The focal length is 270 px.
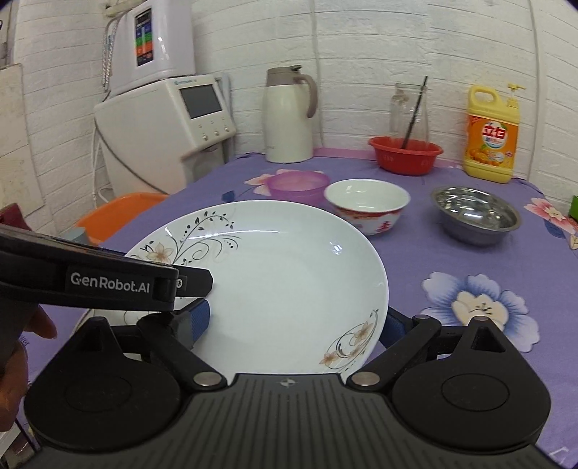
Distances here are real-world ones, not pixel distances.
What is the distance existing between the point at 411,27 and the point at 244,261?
744 mm

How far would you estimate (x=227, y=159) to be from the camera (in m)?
0.882

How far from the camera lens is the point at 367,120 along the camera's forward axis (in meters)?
0.683

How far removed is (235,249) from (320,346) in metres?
0.088

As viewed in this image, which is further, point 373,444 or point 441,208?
point 441,208

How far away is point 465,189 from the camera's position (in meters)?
0.357

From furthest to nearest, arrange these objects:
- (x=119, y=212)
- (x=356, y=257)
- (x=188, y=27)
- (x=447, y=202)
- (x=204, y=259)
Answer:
1. (x=119, y=212)
2. (x=188, y=27)
3. (x=447, y=202)
4. (x=204, y=259)
5. (x=356, y=257)

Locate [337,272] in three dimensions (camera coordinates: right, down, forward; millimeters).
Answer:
(27, 21, 147)

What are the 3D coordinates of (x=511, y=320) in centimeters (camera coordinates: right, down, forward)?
(22.1, 8.5, 18.9)

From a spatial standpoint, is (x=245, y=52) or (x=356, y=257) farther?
(x=245, y=52)

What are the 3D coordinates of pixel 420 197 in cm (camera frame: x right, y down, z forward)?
(23.7, -6.7, 44.6)

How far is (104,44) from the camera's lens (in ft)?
1.739

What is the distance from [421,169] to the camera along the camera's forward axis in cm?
54.0

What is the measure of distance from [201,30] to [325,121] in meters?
0.539

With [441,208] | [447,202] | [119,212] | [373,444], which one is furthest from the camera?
[119,212]

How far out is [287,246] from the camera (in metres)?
0.173

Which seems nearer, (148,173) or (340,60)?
(340,60)

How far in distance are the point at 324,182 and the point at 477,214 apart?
25.2 centimetres

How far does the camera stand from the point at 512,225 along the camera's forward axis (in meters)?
0.279

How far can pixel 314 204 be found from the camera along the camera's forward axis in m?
0.403

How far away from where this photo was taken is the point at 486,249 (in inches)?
11.58

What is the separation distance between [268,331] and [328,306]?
3.4 centimetres

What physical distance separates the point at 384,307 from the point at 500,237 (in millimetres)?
291
